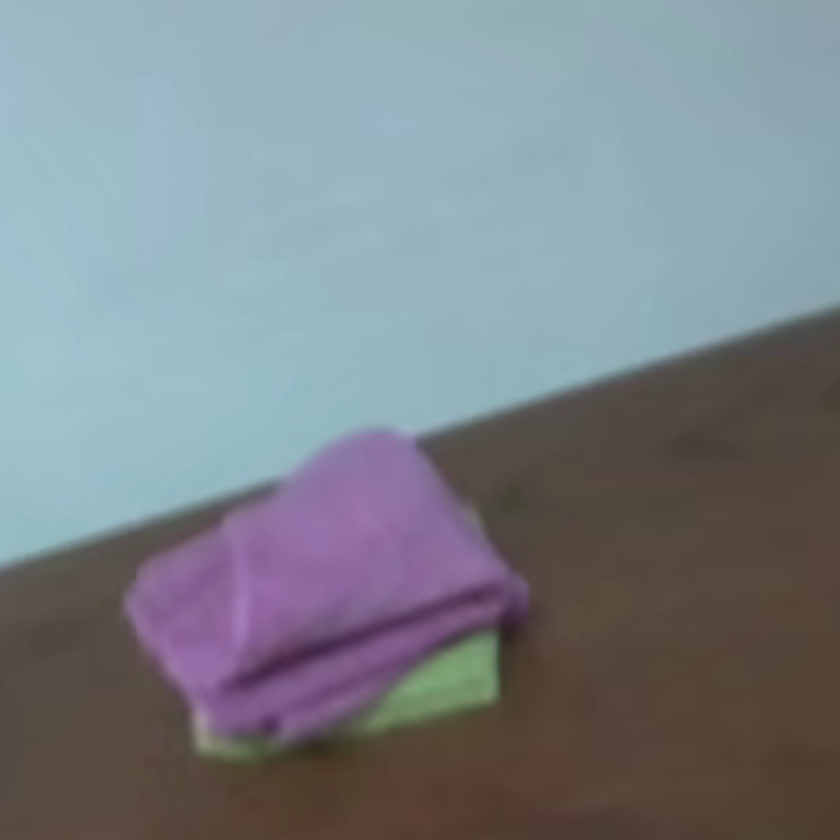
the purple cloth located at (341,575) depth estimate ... 49.5 centimetres
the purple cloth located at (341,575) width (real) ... 15.3 centimetres
